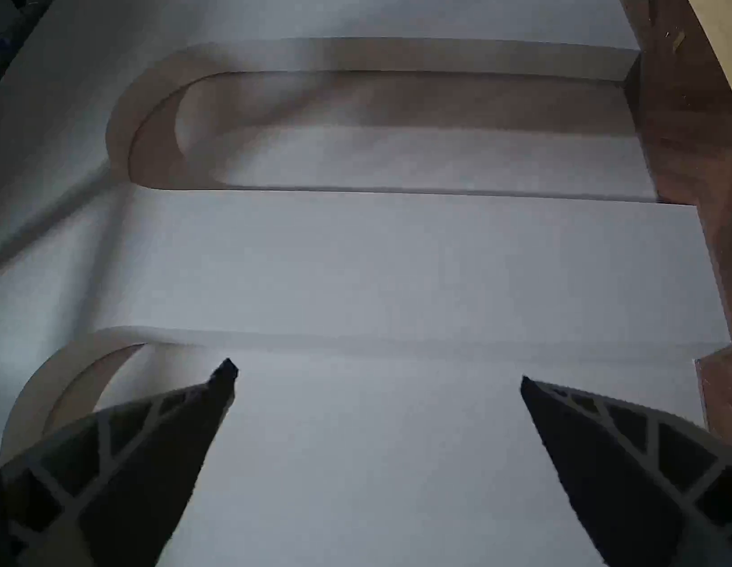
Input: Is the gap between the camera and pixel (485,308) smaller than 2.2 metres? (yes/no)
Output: yes
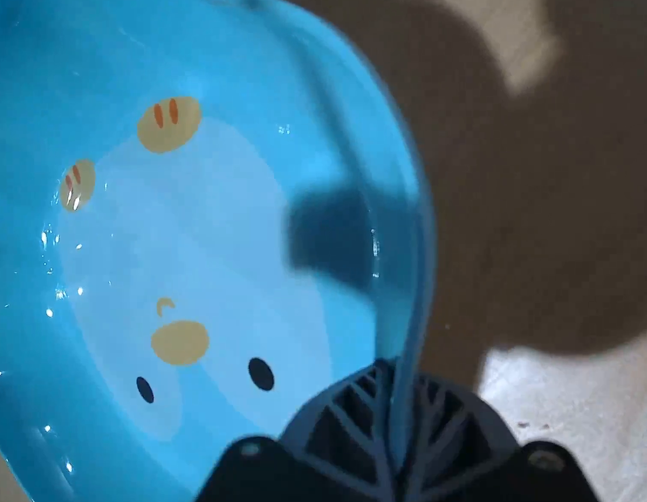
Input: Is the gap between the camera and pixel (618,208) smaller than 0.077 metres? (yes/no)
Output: no
